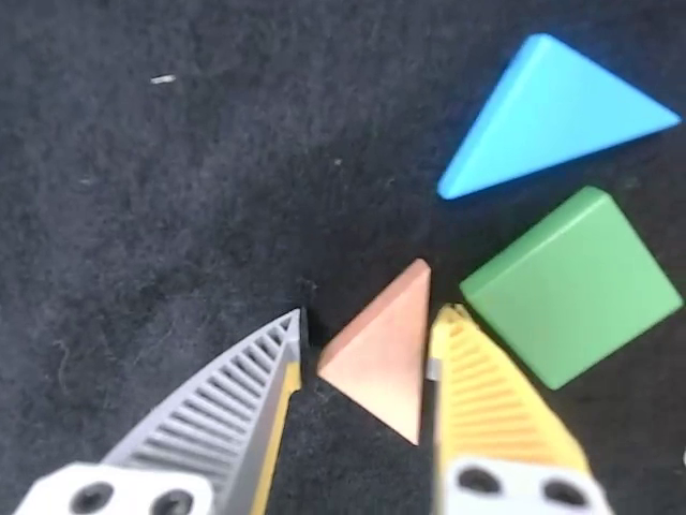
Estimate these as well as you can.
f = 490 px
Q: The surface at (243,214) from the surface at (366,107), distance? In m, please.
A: 0.035 m.
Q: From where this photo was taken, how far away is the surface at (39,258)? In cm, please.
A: 11.3 cm.
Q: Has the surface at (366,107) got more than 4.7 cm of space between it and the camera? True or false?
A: True.
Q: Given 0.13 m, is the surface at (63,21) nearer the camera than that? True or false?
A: True.
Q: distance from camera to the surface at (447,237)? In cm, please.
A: 11.3 cm.
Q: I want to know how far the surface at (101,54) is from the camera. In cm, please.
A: 9.7 cm.
